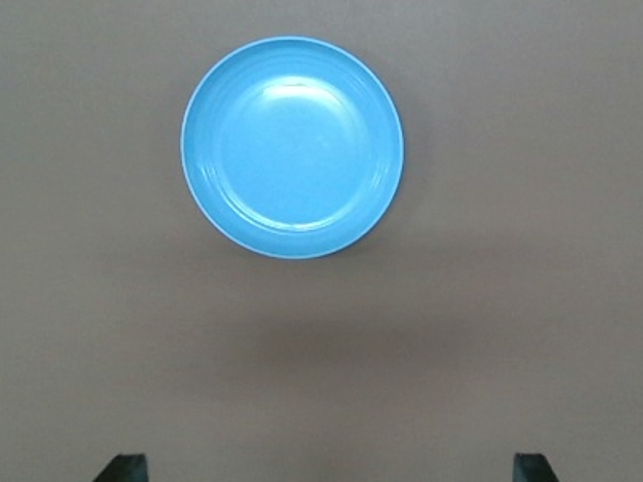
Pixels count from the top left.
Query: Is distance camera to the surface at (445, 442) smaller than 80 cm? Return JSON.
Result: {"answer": true}
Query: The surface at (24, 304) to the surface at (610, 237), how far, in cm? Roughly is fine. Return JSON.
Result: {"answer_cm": 58}
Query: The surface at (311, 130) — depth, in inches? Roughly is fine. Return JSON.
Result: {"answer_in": 22}
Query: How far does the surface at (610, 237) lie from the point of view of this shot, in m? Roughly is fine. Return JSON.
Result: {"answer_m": 0.58}
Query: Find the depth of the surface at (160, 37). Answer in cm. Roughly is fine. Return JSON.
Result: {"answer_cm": 56}
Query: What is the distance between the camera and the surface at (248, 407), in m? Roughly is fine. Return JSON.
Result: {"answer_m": 0.64}
